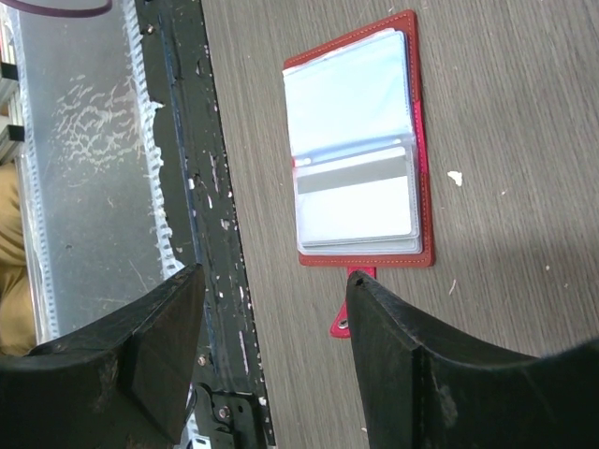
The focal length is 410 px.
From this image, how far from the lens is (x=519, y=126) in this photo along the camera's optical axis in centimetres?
21.9

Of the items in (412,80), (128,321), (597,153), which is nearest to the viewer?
(128,321)

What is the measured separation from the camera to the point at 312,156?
293mm

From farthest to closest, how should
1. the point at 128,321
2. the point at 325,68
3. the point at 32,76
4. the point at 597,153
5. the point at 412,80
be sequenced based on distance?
the point at 32,76 → the point at 325,68 → the point at 412,80 → the point at 597,153 → the point at 128,321

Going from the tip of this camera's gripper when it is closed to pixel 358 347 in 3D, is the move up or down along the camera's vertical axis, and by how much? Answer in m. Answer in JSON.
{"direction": "down", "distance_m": 0.018}

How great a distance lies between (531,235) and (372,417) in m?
0.157

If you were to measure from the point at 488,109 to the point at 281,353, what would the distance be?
0.233 m

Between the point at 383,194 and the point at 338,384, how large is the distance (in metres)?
0.146

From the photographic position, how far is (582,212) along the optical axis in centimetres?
20.3

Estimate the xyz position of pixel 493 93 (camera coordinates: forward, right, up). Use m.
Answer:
(0.226, 0.106, 0.072)

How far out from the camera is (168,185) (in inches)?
16.46

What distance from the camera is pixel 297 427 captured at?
0.327m

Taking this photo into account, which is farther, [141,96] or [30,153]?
[30,153]

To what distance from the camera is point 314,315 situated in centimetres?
31.0

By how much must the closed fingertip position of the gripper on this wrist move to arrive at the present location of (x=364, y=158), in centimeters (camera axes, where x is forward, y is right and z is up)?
(11.7, 5.2, 6.3)

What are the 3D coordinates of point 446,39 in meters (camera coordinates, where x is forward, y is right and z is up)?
(0.240, 0.086, 0.108)

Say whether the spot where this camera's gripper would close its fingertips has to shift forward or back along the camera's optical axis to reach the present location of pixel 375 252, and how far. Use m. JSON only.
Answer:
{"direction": "forward", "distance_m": 0.116}

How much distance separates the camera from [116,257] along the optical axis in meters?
0.498

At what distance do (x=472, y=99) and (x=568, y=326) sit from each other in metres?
0.131

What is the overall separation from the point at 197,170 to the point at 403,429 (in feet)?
1.131

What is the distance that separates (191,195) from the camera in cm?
39.9

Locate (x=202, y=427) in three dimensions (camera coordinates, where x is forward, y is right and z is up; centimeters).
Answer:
(39.0, -9.6, -20.0)

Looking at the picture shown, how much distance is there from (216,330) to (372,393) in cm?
29.7

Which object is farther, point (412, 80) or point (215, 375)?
point (215, 375)

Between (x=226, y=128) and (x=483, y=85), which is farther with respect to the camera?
(x=226, y=128)

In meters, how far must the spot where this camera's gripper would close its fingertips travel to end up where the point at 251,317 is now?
0.217

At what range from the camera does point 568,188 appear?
0.207 metres
